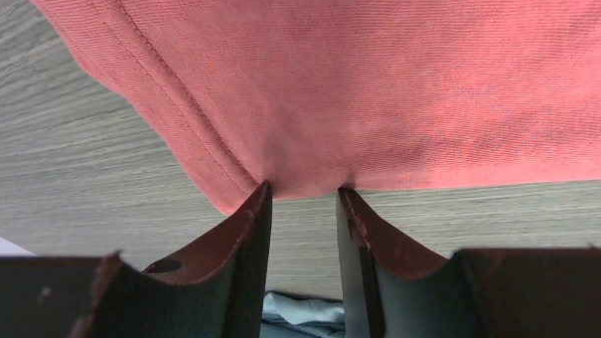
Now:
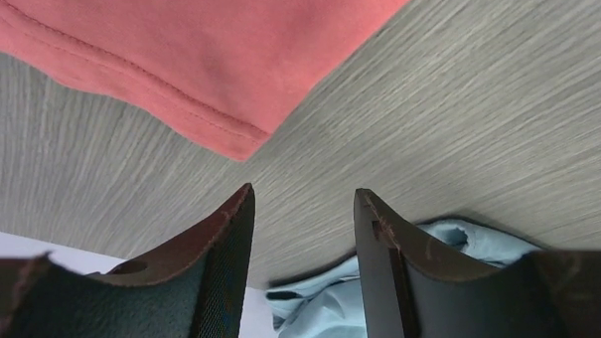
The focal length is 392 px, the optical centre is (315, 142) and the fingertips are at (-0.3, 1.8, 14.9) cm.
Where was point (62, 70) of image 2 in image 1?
[107, 65]
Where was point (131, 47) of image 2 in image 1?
[206, 86]
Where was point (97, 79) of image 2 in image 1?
[139, 92]
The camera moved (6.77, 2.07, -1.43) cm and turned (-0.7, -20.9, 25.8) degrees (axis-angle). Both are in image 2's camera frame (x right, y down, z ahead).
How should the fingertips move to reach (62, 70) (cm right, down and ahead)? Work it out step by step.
Match in image 1: (107, 65)
Lens distortion: small
With the camera's turn undone = (107, 65) rotated by (0.7, 20.9, -25.8) degrees = (251, 127)
Shift in x = 251 - 62 = 189 px
Pixels from centre = 251 - 315 = -64 px
Depth = (focal length × move right - pixels from centre × move ahead) / shift = (392 × 6.77 - (-64) × (-1.43)) / 189 = (2653.84 - 91.52) / 189 = 2562.32 / 189 = 13.6 cm
Right of the camera ≈ -9.0 cm
Down from the camera ≈ -2.5 cm
From the fingertips = (right, down, depth) - fingertips = (-9.0, -2.5, 13.6) - (-0.3, 1.8, 14.9) = (-8.7, -4.3, -1.3) cm
Between the fingers? no
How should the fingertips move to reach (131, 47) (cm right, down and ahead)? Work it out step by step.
Match in image 1: (206, 86)
Lens distortion: small
With the camera's turn undone = (206, 86) rotated by (0.7, 20.9, -25.8) degrees = (333, 103)
Shift in x = 333 - 131 = 202 px
Pixels from centre = 333 - 315 = 18 px
Depth = (focal length × move right - pixels from centre × move ahead) / shift = (392 × 6.77 - 18 × (-1.43)) / 202 = (2653.84 - (-25.74)) / 202 = 2679.58 / 202 = 13.3 cm
Right of the camera = (x - centre x) × depth / focal length = (131 - 315) × 13.3 / 392 = -6.2 cm
Down from the camera = (y - centre y) × depth / focal length = (47 - 142) × 13.3 / 392 = -3.2 cm
From the fingertips = (right, down, depth) - fingertips = (-6.2, -3.2, 13.3) - (-0.3, 1.8, 14.9) = (-5.9, -5.0, -1.6) cm
Between the fingers? no
